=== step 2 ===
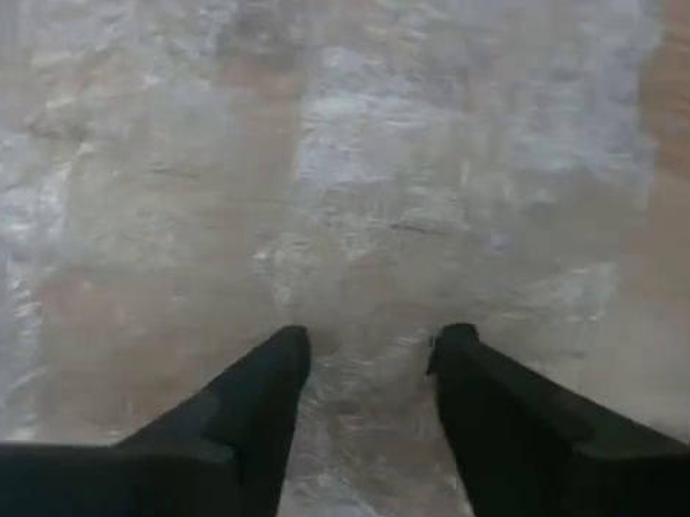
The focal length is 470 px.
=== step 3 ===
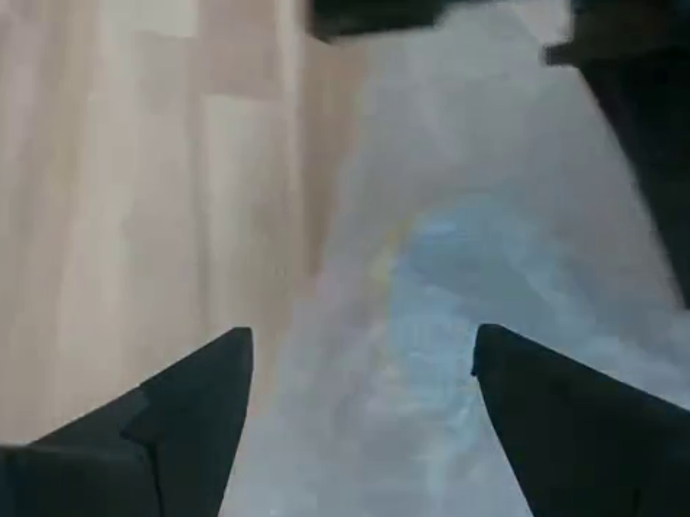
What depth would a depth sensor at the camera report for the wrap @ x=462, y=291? 28.7 cm
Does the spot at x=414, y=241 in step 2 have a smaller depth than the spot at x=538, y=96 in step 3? yes
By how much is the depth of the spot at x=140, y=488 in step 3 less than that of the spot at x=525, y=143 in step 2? 5.5 cm
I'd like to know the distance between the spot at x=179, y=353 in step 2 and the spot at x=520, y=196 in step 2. 8.4 cm
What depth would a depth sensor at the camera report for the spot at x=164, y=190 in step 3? 24.4 cm
